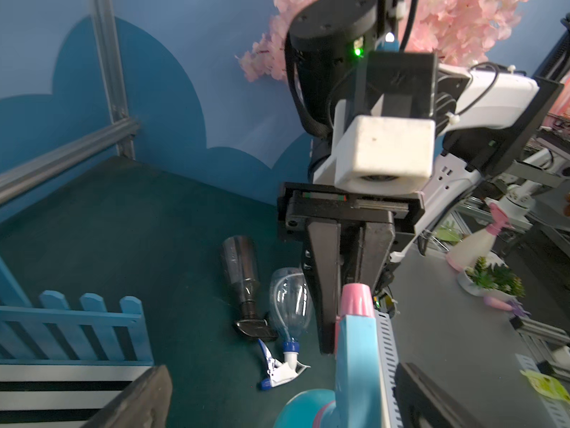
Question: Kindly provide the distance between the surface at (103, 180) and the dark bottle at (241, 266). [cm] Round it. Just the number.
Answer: 43

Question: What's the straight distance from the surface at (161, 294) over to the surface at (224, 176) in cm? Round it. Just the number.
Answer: 40

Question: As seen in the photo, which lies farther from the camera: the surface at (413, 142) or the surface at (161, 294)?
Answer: surface at (161, 294)

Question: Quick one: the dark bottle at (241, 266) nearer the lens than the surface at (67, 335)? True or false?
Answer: False

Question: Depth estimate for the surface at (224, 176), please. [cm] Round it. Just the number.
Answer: 74

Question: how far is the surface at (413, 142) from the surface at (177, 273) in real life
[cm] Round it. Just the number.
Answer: 47

